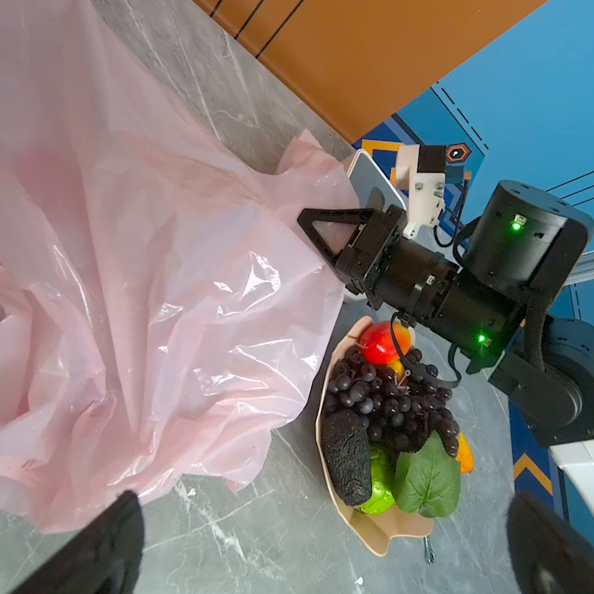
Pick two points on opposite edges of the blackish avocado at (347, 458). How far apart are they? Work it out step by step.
Physical size ≈ 4.6 cm
Edges: (326, 464), (370, 452)
Apparent size = √((370 - 326)² + (464 - 452)²) = 46 px
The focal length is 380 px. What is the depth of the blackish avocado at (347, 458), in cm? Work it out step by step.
Depth = focal length × physical size / apparent size = 380 × 4.6 / 46 = 38.0 cm
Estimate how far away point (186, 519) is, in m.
0.331
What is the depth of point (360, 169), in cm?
52.6
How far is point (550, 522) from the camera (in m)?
0.079
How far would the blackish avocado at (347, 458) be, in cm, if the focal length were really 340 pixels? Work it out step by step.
Depth = focal length × physical size / apparent size = 340 × 4.6 / 46 = 34.0 cm
